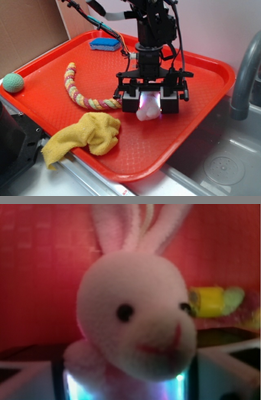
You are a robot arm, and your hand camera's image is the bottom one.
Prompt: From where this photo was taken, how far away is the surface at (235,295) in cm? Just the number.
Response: 5.2

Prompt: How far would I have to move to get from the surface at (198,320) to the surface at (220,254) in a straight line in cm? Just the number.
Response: 3.4

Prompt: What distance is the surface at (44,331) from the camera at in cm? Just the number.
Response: 6.1

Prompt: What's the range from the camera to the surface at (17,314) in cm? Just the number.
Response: 5.8

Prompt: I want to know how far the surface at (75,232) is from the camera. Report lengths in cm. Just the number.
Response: 5.5

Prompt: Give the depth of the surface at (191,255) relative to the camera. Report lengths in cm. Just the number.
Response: 6.1

